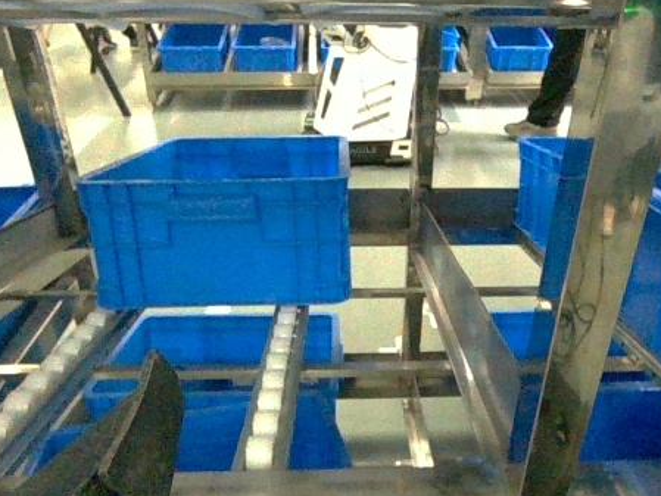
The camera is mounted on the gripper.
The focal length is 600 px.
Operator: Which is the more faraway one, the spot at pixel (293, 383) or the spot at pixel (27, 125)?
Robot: The spot at pixel (27, 125)
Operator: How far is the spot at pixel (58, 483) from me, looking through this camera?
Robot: 78 mm
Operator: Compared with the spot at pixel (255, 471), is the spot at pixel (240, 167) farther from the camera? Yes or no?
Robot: Yes
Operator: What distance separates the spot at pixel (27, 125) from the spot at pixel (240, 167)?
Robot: 357 mm
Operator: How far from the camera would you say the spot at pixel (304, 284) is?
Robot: 746 mm
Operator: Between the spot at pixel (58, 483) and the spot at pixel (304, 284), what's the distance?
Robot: 669 mm
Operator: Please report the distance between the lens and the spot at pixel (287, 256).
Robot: 732 mm
